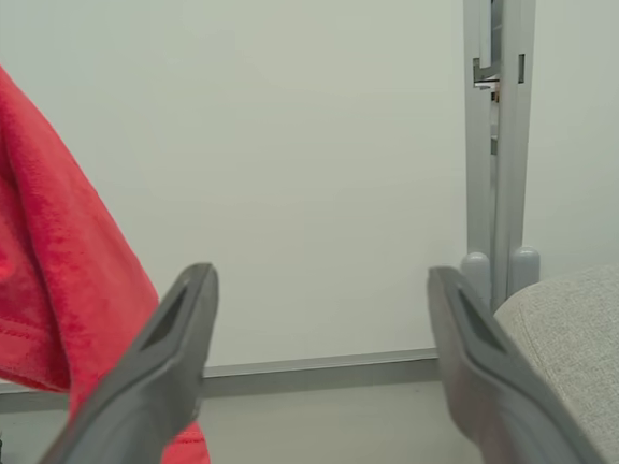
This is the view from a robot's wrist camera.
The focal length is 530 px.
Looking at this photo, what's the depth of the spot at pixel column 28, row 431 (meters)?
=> The spot at pixel column 28, row 431 sits about 0.865 meters away.
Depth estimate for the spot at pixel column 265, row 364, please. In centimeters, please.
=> 82.7 centimeters.
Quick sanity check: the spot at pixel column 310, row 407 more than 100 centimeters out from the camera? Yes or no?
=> no
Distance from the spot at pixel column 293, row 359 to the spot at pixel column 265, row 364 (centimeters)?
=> Just about 4.5 centimeters.
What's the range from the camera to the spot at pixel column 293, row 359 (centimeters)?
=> It's about 82.2 centimeters away.
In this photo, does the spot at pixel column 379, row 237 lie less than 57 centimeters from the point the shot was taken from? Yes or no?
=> no
